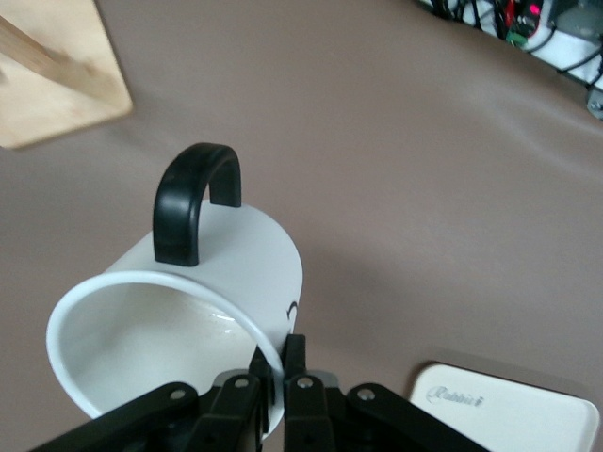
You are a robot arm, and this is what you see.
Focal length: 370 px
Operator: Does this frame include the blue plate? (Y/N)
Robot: N
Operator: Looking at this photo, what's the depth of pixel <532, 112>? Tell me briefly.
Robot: That's 51.8 cm.
